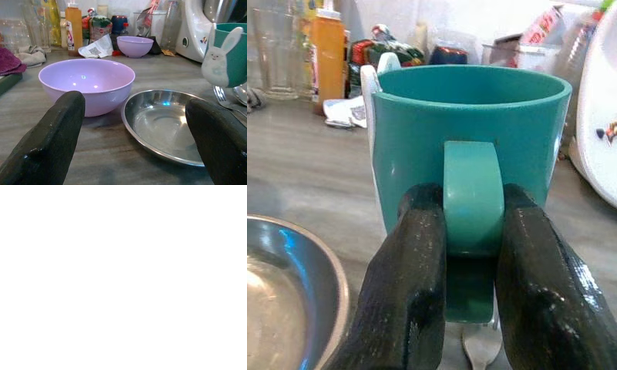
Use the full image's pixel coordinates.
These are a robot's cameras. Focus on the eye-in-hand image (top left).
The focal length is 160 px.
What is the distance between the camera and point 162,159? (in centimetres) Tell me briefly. The range from the camera to point 162,159 is 16.9 centimetres.
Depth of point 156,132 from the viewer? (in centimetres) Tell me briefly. From where the picture was taken, point 156,132 is about 22.4 centimetres away.
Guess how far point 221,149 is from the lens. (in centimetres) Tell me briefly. Seen from the camera, point 221,149 lies at a depth of 6.8 centimetres.
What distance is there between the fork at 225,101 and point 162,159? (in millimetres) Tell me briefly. As the crow flies, the fork at 225,101 to point 162,159 is 234 millimetres.
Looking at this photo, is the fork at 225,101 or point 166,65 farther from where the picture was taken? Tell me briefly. Between the fork at 225,101 and point 166,65, the one lying at greater depth is point 166,65.
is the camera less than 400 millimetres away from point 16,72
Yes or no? yes
